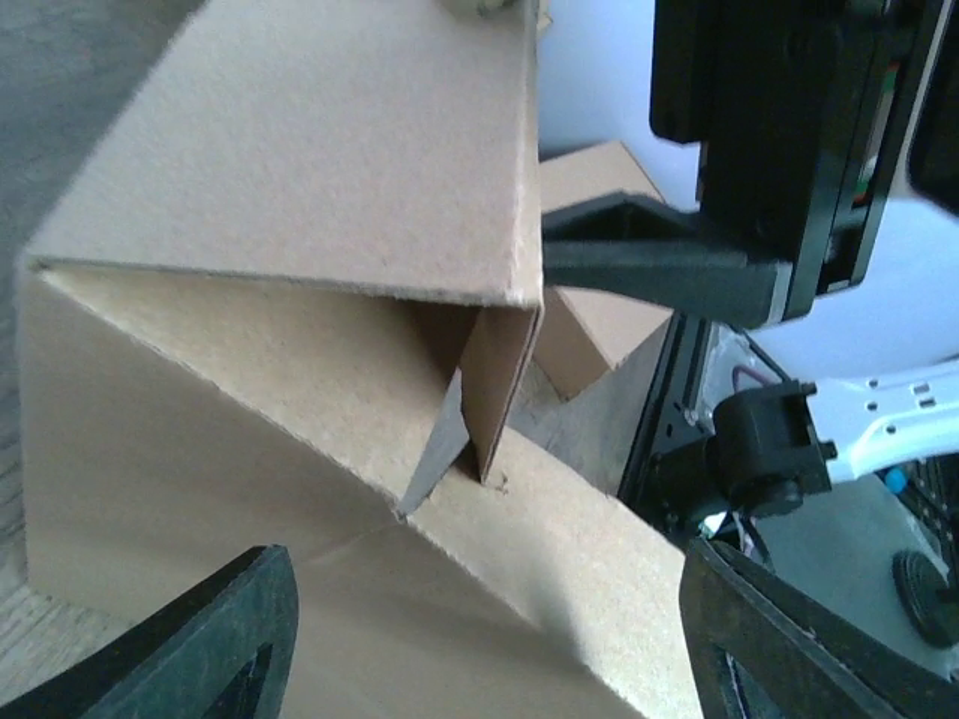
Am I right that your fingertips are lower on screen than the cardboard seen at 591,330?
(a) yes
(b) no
(a) yes

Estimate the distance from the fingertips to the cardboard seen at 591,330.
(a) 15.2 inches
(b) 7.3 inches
(a) 15.2 inches

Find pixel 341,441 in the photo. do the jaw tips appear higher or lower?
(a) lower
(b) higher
(a) lower

